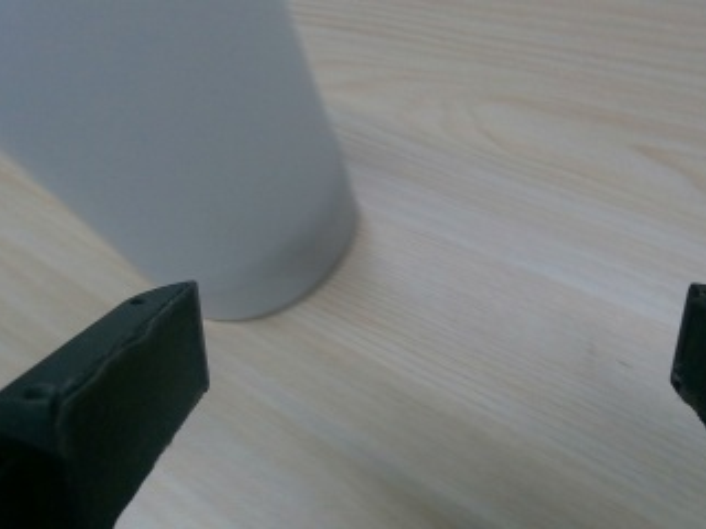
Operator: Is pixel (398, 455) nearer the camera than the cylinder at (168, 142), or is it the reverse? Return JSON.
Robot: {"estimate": "cylinder at (168, 142)"}
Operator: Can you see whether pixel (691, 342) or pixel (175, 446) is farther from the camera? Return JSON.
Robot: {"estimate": "pixel (175, 446)"}
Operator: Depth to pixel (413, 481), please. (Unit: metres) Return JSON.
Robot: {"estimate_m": 0.134}
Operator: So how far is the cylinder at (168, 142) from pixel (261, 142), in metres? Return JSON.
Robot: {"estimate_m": 0.024}
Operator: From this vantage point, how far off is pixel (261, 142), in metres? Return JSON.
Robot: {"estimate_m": 0.130}
